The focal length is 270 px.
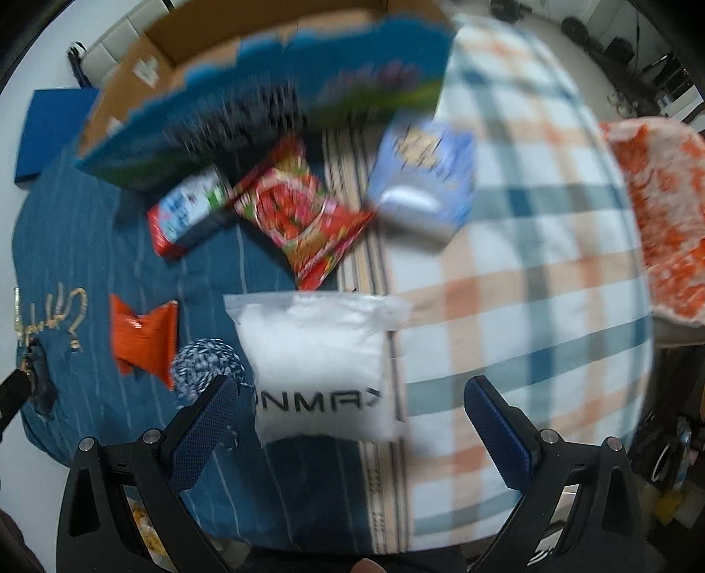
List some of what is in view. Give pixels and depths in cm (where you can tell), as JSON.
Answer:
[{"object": "orange-white blanket", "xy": [665, 220]}, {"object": "white ONMAX pouch", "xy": [315, 366]}, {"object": "pale blue pack", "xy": [422, 176], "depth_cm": 20.5}, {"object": "orange packet", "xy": [143, 337]}, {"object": "checked cover", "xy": [528, 264], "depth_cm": 22.8}, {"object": "open cardboard box", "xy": [185, 79]}]

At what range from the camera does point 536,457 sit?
56 millimetres

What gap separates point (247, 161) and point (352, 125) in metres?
0.12

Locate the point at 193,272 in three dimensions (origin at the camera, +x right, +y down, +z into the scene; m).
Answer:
(-0.173, -0.030, 0.266)

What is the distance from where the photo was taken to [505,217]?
231mm

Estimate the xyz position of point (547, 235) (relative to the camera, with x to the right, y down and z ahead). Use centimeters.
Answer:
(20.7, -6.7, 22.4)

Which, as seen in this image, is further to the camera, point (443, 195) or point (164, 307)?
point (164, 307)

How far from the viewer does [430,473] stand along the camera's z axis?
0.23m

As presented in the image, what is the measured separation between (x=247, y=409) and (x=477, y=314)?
0.809 ft

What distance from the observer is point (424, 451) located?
0.766 feet

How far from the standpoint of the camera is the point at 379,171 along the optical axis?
20.9 centimetres

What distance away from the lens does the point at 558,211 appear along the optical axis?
0.724ft

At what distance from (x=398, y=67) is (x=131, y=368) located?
16.72 inches

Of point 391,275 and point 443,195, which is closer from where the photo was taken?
point 443,195

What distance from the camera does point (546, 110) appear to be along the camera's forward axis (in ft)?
0.72

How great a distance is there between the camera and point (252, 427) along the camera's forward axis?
0.25 metres

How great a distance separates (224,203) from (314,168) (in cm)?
9.5
